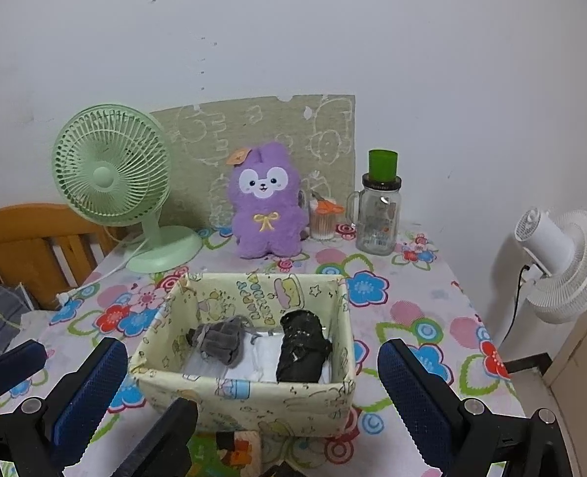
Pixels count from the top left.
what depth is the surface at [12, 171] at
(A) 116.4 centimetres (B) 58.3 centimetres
B
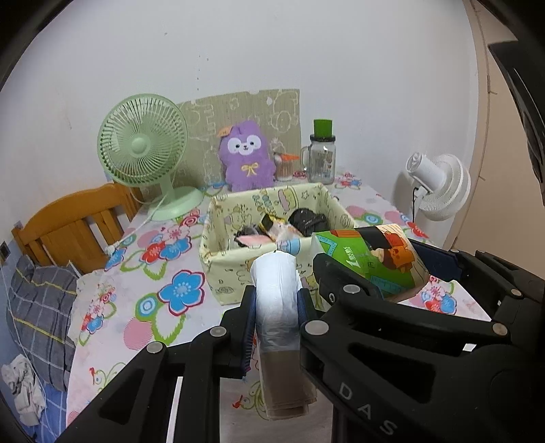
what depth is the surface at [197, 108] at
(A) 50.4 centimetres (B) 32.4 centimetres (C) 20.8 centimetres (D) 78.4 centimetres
A
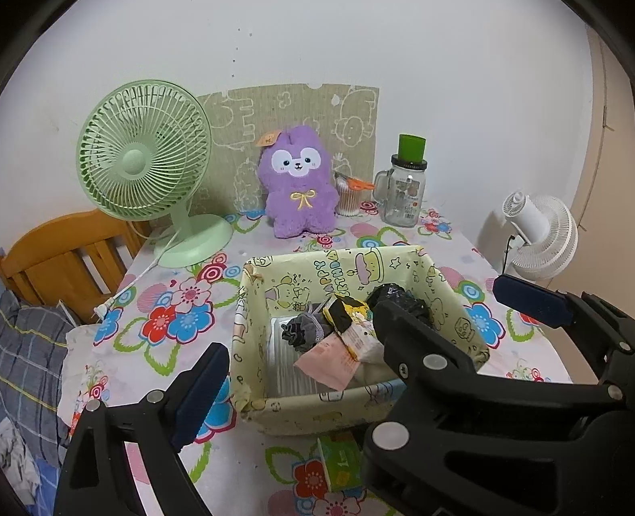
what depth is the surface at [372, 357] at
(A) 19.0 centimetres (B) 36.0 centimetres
A
